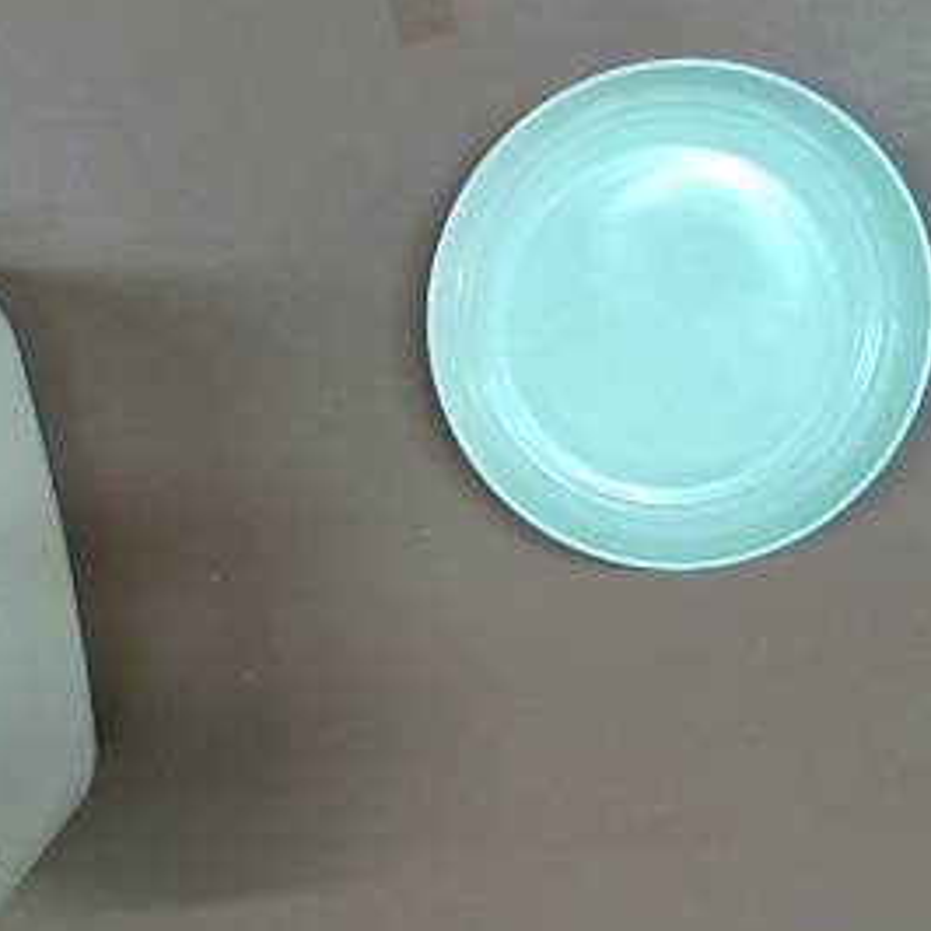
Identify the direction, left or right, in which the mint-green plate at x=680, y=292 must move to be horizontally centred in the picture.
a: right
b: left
b
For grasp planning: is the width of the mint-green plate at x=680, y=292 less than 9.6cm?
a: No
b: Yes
a
